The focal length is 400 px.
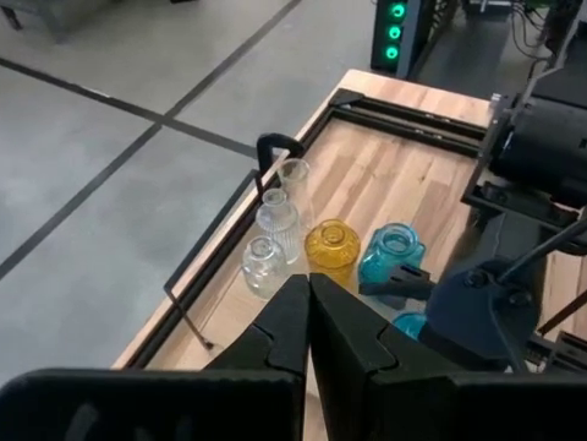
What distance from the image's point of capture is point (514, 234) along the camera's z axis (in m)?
0.24

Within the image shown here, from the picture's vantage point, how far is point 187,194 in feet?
6.30

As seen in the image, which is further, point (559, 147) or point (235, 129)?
point (235, 129)

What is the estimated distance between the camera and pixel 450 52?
2.46 meters

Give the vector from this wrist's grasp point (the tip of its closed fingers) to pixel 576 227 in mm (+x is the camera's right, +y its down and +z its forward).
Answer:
(151, -16, 114)

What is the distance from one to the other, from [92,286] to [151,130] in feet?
3.30

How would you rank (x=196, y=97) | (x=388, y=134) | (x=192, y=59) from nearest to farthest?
(x=388, y=134), (x=196, y=97), (x=192, y=59)

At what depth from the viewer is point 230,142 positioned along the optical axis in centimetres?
213.5

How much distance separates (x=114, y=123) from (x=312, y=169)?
194.4cm

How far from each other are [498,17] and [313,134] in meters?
2.56

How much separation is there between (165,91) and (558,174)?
256.3 cm

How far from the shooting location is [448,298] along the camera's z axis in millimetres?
244

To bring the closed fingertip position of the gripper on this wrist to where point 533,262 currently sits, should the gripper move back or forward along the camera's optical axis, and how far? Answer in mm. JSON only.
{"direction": "forward", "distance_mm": 112}

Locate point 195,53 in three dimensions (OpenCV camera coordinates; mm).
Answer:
(-693, -1174, 2753)

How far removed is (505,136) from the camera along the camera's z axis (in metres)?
0.26

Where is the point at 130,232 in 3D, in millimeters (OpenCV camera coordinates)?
(-755, 53, 1793)

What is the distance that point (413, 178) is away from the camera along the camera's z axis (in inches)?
29.66

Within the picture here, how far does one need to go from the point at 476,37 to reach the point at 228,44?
64.70 inches

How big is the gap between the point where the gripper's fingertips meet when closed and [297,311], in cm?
3.1

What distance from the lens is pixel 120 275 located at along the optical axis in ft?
5.41

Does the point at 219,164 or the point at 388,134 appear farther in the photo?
the point at 219,164

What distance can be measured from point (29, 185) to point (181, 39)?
1.54 metres

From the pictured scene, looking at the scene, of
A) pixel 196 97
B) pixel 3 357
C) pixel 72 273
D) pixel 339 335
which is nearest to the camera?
pixel 339 335

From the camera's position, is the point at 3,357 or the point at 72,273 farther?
the point at 72,273

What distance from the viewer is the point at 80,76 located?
8.671ft

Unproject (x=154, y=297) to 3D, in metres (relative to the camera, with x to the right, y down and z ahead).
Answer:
(-0.564, 0.310, 1.580)

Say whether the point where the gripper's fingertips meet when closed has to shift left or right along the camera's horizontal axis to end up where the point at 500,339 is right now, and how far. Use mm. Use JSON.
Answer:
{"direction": "right", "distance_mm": 117}
